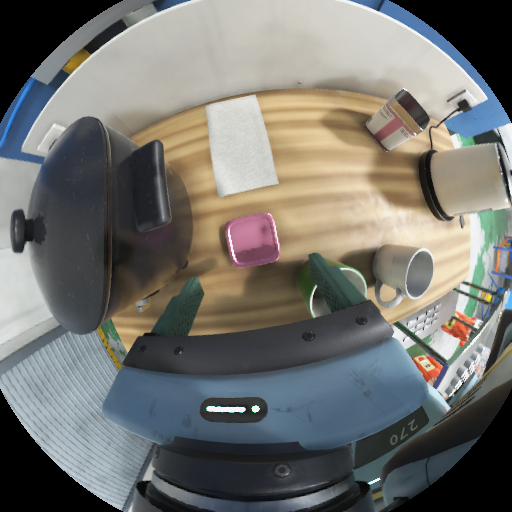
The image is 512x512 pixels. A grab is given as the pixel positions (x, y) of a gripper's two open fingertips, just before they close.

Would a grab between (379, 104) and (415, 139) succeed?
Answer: Yes

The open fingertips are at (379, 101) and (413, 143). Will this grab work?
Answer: Yes

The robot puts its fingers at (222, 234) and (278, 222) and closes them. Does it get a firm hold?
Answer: Yes

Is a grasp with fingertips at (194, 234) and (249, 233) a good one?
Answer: No

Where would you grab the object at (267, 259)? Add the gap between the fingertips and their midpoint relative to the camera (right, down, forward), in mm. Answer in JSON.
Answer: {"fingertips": [[225, 245], [281, 234]], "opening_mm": 90, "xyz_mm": [-5, -25, 271]}

